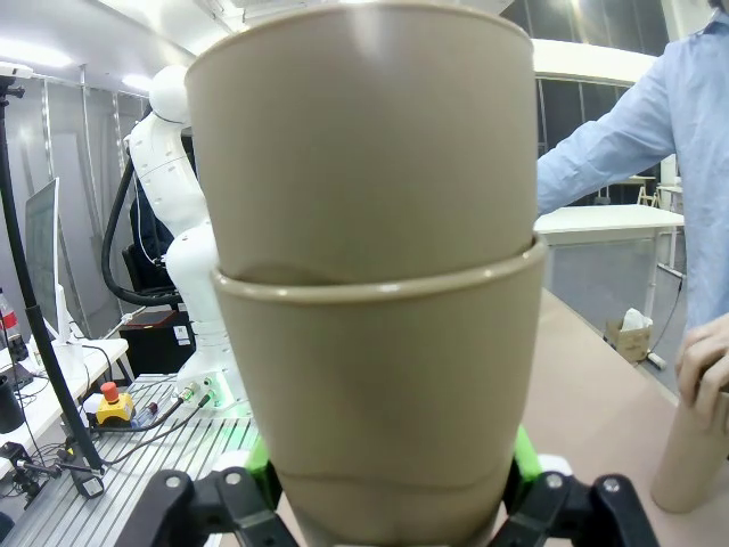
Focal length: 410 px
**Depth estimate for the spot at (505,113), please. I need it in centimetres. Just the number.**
6.1

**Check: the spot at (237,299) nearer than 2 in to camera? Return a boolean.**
False

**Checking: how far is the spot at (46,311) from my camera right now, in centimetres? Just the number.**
77.9

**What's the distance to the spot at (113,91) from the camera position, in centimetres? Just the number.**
381.8

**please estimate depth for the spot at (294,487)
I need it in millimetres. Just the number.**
90

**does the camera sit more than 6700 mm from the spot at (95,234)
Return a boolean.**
False

